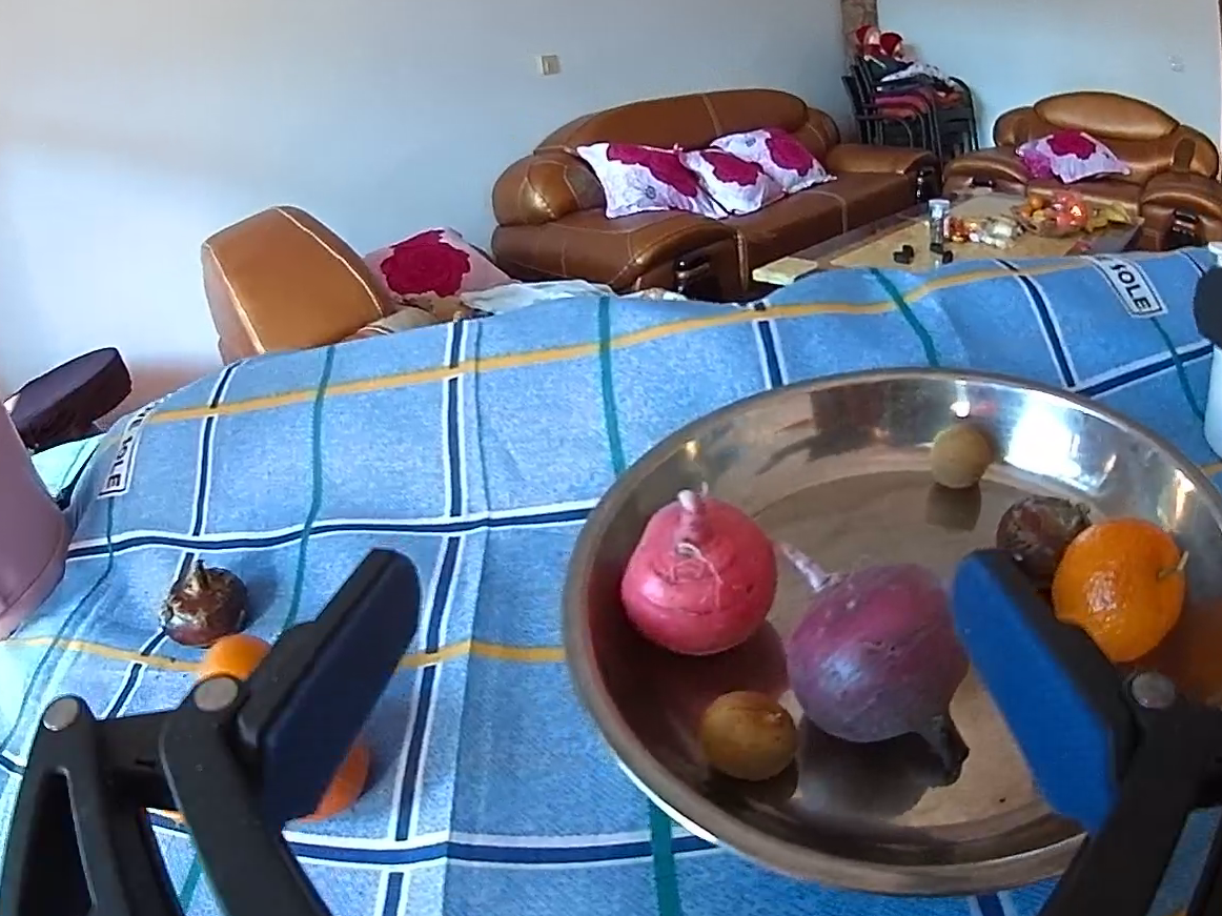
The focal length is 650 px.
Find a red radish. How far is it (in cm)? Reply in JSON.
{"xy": [698, 585], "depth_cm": 18.1}
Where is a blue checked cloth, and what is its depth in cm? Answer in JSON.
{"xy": [500, 851], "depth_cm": 13.5}
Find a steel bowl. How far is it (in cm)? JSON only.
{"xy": [827, 462], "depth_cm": 27.9}
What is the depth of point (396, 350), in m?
0.32
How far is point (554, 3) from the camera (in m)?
2.55
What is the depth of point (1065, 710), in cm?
6.3
